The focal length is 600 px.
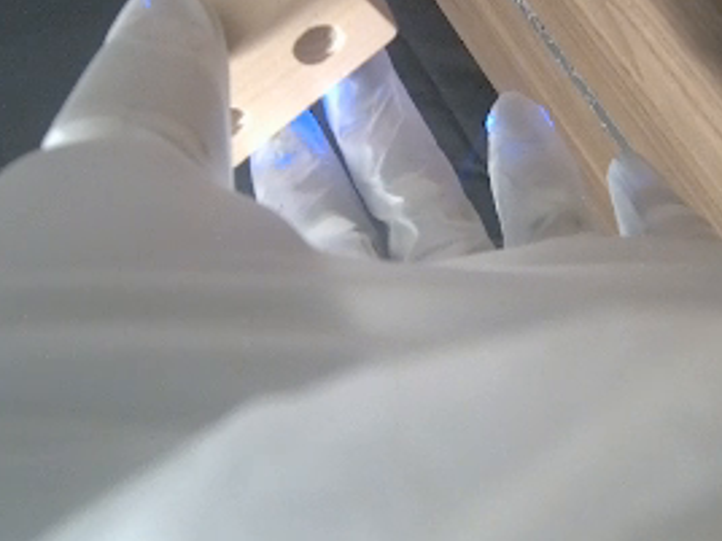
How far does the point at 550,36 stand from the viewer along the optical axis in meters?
0.329

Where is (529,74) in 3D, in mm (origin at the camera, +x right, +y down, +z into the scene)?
(128, -137, 428)

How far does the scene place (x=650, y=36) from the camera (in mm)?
213

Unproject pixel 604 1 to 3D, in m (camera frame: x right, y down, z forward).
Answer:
(0.103, -0.105, 0.233)

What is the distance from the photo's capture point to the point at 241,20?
0.127 m

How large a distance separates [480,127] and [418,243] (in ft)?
1.635

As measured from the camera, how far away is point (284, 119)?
0.476 feet

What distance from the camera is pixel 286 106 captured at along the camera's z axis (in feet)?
0.463

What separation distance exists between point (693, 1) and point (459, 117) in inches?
17.84

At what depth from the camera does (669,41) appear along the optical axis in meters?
0.202

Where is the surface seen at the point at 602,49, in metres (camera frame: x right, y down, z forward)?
(0.116, -0.098, 0.268)

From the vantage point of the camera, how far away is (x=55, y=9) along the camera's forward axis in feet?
2.696

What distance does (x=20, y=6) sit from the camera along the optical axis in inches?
33.18

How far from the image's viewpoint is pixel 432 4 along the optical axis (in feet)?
2.107
